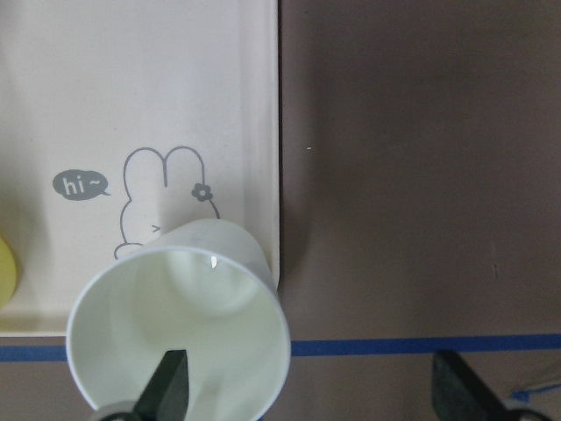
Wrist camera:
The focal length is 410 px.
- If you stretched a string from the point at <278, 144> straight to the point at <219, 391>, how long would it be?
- About 118 millimeters.
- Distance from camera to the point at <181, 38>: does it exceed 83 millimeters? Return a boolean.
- True
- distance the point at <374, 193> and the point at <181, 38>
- About 124 millimeters.
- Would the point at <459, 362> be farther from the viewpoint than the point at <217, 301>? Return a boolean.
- False
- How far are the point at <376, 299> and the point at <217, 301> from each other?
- About 89 millimeters.
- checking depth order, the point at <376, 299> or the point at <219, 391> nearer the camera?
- The point at <219, 391>.
